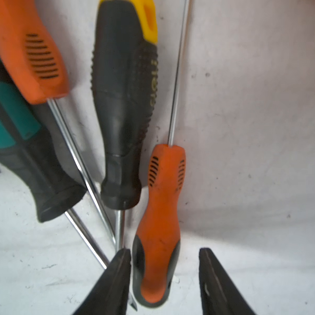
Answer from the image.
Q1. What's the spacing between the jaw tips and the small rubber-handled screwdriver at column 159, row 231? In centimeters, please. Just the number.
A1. 2.0

